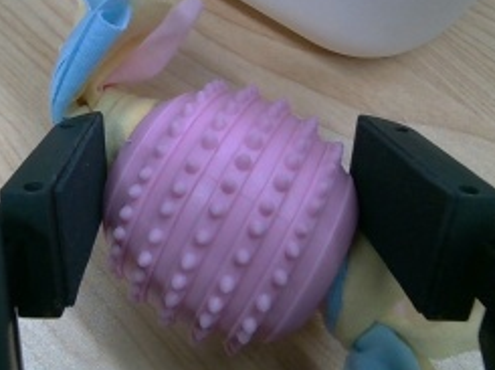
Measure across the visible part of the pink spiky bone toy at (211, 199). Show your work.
Physical size: about 4.5 cm
Edges: (129, 281), (294, 118)
Size in pixels = sqrt((294 - 129)^2 + (281 - 118)^2) = 232 px
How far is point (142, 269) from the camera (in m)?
0.081
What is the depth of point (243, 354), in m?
0.115
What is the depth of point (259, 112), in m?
0.088
